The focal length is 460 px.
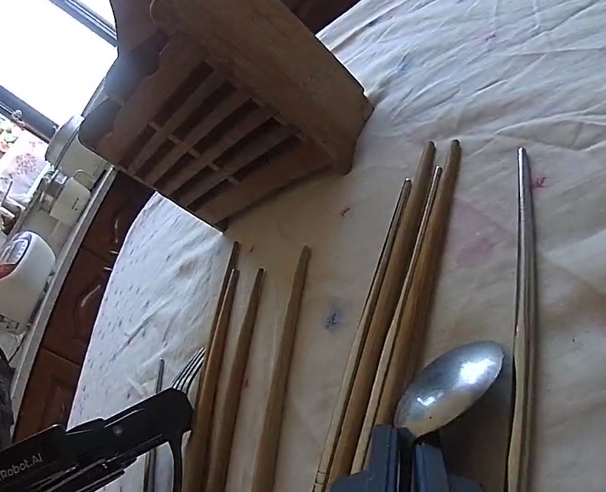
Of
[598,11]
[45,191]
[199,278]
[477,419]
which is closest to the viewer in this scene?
[477,419]

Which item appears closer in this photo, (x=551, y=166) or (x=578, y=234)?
(x=578, y=234)

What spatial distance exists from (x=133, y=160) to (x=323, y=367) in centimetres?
20.8

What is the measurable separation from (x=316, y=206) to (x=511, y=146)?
0.115 m

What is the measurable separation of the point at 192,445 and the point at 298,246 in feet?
0.378

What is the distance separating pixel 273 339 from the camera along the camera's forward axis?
0.684ft

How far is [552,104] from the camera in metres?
0.153

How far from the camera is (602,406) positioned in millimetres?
84

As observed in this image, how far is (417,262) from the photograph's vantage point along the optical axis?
0.510 feet

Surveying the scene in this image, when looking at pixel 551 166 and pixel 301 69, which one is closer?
pixel 551 166

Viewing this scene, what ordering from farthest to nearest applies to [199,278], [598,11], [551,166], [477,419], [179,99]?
[199,278], [179,99], [598,11], [551,166], [477,419]

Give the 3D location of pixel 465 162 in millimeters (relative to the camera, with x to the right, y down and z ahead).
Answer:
(63, -35, 173)

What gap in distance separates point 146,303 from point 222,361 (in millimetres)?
206

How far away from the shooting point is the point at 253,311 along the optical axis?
234 mm

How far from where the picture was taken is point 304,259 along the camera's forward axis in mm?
221

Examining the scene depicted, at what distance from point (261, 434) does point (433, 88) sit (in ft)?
0.618

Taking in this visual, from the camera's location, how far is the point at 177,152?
27.7cm

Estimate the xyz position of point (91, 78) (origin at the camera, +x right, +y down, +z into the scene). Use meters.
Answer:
(-1.129, -0.892, 2.089)

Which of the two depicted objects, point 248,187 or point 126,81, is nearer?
point 126,81

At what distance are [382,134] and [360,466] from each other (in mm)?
170

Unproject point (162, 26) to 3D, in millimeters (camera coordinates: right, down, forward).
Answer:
(-71, -105, 192)

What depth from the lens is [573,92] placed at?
0.148 meters

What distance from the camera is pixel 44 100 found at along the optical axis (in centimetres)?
215.8
